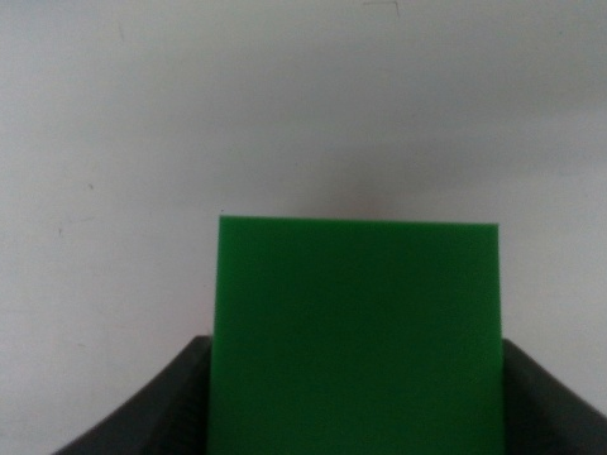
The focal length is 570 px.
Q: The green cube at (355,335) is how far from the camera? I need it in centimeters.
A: roughly 10.2 cm
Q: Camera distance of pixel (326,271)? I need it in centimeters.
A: roughly 10.4 cm
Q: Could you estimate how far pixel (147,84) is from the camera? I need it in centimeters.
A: roughly 23.6 cm
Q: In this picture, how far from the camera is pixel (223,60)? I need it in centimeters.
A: roughly 24.0 cm
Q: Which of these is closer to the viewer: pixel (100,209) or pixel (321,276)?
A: pixel (321,276)
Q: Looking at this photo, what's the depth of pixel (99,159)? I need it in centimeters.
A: roughly 22.5 cm
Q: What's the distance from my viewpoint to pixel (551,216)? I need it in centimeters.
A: roughly 22.6 cm
